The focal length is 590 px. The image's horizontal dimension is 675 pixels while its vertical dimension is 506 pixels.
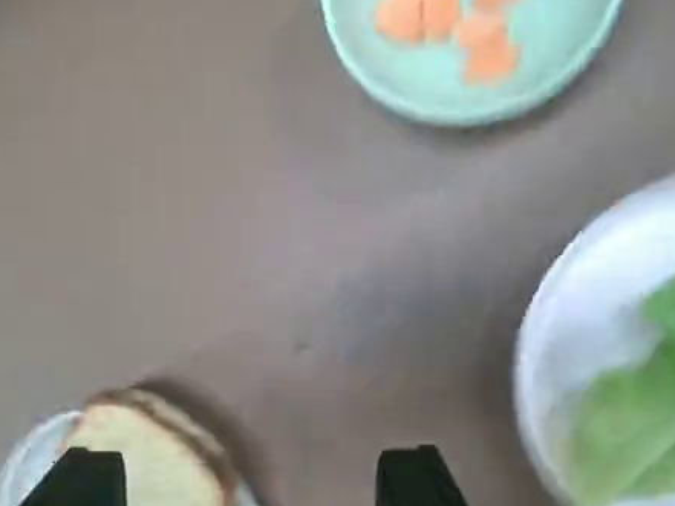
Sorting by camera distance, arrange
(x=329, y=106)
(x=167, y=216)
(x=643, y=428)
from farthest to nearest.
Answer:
(x=167, y=216), (x=329, y=106), (x=643, y=428)

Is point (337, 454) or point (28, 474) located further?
point (28, 474)

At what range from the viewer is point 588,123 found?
0.29 metres

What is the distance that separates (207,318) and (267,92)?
13.1 centimetres

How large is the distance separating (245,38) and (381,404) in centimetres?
21.2

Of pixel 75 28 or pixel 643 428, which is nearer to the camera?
pixel 643 428

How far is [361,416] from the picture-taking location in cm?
32.0

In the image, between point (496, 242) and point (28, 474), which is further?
point (28, 474)

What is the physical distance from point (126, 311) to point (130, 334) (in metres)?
0.01

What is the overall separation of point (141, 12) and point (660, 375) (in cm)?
33.1

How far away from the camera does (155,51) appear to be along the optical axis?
0.34m

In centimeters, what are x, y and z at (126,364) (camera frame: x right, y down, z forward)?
(-12.8, 6.8, 34.7)

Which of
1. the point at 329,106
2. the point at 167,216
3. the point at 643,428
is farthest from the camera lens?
the point at 167,216

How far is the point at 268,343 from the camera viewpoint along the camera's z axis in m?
0.33

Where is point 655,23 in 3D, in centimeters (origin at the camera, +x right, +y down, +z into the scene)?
(14.6, -10.6, 28.6)

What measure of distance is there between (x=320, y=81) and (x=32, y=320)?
23.0cm

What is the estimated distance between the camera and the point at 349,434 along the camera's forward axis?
0.32 metres

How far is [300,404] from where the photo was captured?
32.7 centimetres

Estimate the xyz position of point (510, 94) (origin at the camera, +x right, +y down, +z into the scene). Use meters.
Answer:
(0.082, -0.076, 0.291)

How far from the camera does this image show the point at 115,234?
0.34 m

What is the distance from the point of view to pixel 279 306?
0.33m

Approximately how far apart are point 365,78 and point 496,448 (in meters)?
0.20

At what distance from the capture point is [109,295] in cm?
34.7
